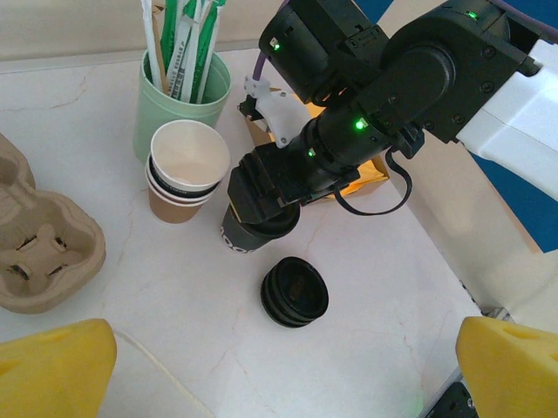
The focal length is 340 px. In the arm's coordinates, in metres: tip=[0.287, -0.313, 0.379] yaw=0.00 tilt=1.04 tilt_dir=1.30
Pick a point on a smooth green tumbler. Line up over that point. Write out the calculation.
Smooth green tumbler: at (158, 109)
Going straight down, the gripper lands at: (150, 389)
Offset right in the picture ≈ -0.055 m, ignoring height (the point only appears right of the landing spot because of the viewpoint)
Offset up in the picture ≈ 0.276 m
Picture right, in the arm's axes = (cos(yaw), sin(yaw)) = (cos(0.00), sin(0.00)) = (1.000, 0.000)
Picture up, in the arm's axes = (-sin(yaw), cos(yaw)) = (0.000, 1.000)
Move = offset right × picture right + offset up × picture up = -0.055 × (1.000, 0.000) + 0.276 × (0.000, 1.000) = (-0.055, 0.276) m
New position = tip + move = (0.287, -0.313) + (-0.055, 0.276) = (0.232, -0.037) m
Length of the move = √((-0.055)² + 0.276²) = 0.281 m
Lined up to begin with (within 0.02 m)? 0.281 ≥ 0.02, so no
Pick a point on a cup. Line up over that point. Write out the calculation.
Cup: at (190, 157)
Going straight down, the gripper lands at: (150, 389)
Offset right in the picture ≈ -0.011 m, ignoring height (the point only appears right of the landing spot because of the viewpoint)
Offset up in the picture ≈ 0.222 m
Picture right, in the arm's axes = (cos(yaw), sin(yaw)) = (cos(0.00), sin(0.00)) = (1.000, 0.000)
Picture up, in the arm's axes = (-sin(yaw), cos(yaw)) = (0.000, 1.000)
Move = offset right × picture right + offset up × picture up = -0.011 × (1.000, 0.000) + 0.222 × (0.000, 1.000) = (-0.011, 0.222) m
New position = tip + move = (0.287, -0.313) + (-0.011, 0.222) = (0.276, -0.091) m
Length of the move = √((-0.011)² + 0.222²) = 0.222 m
Lined up to begin with (within 0.02 m)? 0.222 ≥ 0.02, so no
